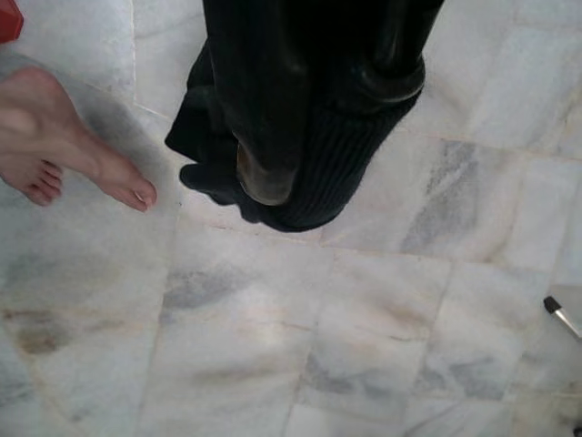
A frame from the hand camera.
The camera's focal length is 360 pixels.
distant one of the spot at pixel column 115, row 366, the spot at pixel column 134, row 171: The spot at pixel column 115, row 366.
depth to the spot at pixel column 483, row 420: 912 millimetres.
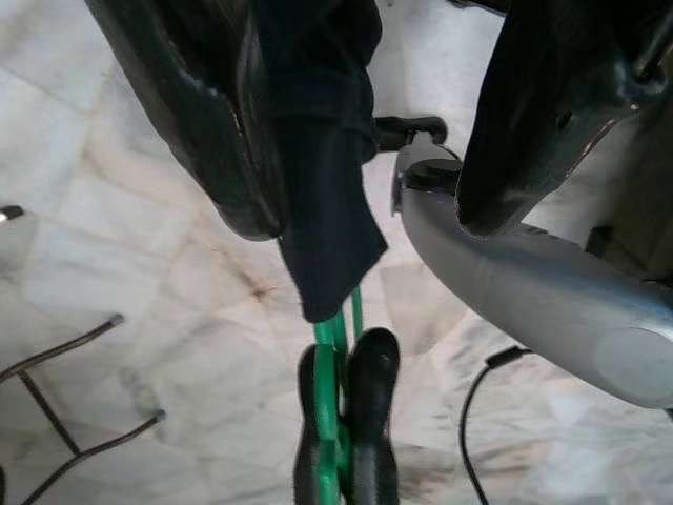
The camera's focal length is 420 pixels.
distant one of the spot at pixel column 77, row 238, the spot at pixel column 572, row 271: The spot at pixel column 77, row 238.
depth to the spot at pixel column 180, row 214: 907 millimetres.
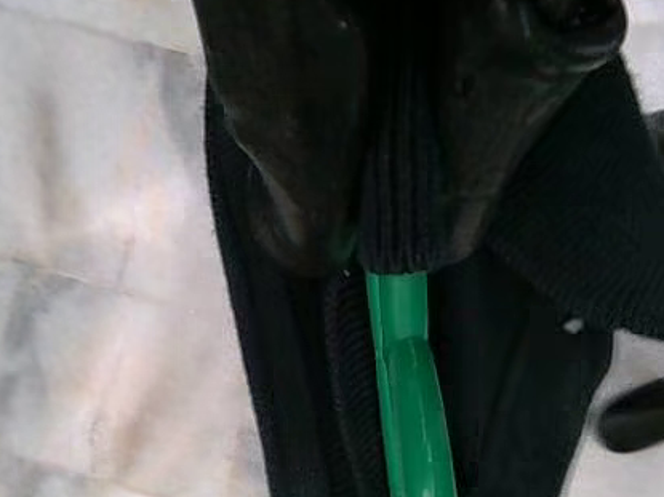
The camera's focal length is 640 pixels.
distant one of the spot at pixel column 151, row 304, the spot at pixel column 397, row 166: The spot at pixel column 151, row 304.
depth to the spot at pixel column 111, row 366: 835 millimetres.
